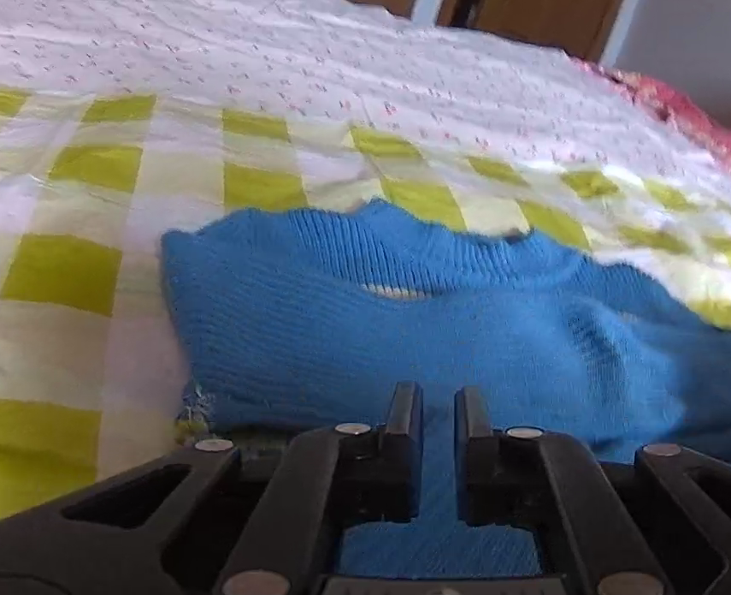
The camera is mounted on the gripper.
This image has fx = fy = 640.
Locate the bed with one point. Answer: column 8, row 204
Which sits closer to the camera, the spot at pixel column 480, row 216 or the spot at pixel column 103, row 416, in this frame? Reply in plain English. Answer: The nearer to the camera, of the spot at pixel column 480, row 216 and the spot at pixel column 103, row 416, is the spot at pixel column 103, row 416.
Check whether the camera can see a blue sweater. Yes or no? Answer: yes
